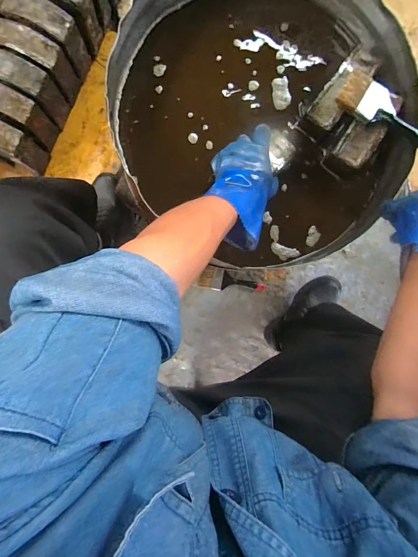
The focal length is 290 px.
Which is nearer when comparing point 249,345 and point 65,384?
point 65,384

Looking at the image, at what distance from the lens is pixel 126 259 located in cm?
22.6

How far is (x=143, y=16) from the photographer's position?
1.750 ft

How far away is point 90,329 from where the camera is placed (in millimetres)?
193

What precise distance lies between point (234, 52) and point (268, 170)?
12.68 inches

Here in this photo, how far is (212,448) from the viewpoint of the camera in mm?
319

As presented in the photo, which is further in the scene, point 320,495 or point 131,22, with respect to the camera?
point 131,22

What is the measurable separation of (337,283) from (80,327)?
799mm

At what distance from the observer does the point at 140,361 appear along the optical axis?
21.3cm

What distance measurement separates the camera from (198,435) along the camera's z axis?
310 mm

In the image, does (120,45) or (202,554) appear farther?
(120,45)

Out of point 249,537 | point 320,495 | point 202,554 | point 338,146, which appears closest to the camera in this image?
point 202,554

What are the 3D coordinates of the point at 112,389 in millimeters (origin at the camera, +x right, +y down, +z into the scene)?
(-61, 70, 184)

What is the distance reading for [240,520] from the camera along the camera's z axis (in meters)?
0.22

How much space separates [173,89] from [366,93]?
364mm

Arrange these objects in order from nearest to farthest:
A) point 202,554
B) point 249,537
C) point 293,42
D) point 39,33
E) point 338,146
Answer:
1. point 202,554
2. point 249,537
3. point 338,146
4. point 293,42
5. point 39,33

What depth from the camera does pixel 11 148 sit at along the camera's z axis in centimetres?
70.9

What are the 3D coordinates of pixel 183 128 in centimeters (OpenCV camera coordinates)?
(-5.5, -31.8, 61.8)

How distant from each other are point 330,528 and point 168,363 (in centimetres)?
69.3

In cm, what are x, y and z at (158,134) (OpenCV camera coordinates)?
(-11.3, -31.9, 64.6)

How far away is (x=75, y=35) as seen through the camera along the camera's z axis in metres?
0.76

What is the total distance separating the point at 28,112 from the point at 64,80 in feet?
0.51

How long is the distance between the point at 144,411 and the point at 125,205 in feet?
2.39
